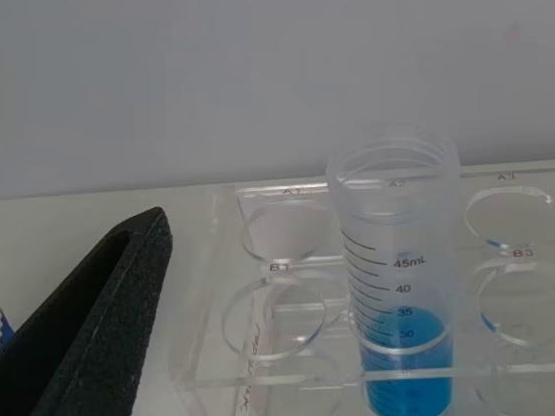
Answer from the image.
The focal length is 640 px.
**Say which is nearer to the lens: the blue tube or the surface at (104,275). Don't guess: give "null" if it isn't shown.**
the surface at (104,275)

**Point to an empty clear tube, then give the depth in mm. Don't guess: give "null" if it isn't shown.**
null

